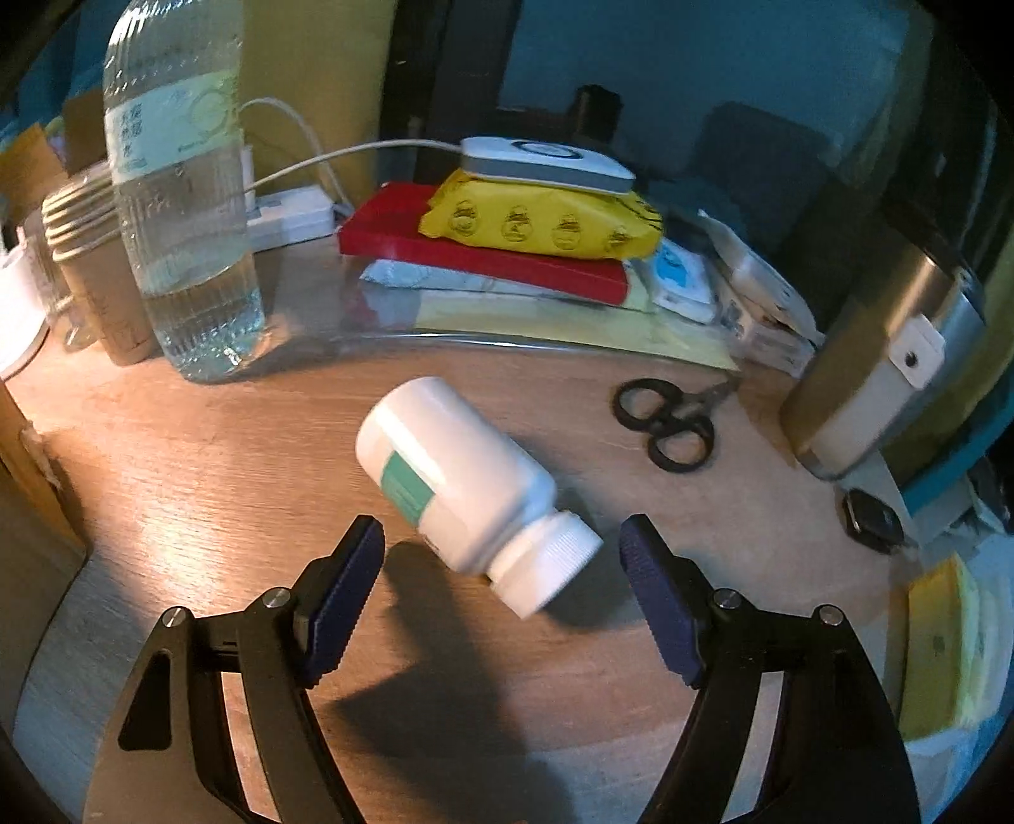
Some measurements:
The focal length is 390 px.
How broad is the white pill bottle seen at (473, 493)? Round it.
4 centimeters.
